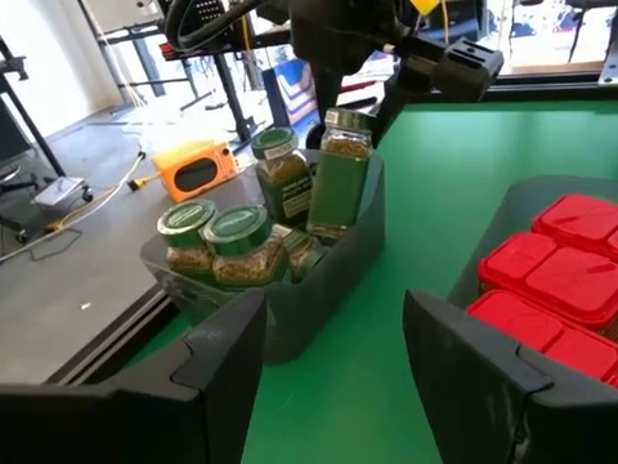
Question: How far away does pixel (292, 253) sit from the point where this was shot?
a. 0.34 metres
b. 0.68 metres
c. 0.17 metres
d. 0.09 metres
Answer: a

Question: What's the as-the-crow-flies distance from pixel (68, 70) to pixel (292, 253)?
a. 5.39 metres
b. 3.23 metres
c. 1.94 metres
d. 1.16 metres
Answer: a

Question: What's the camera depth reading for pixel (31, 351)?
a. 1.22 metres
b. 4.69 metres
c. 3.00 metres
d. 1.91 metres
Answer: d

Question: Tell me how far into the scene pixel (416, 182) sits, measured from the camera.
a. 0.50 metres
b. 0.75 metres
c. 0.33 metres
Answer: a

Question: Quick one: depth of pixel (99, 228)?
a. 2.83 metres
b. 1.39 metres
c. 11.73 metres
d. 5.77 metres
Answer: a

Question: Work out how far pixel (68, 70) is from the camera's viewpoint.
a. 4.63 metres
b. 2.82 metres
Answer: a

